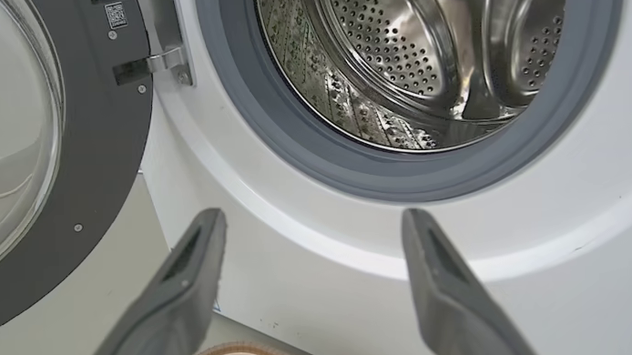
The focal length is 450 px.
Operator: how far is the hinge @ (154, 11) from the surface at (162, 15) in real life
Round it.
Robot: 0.01 m
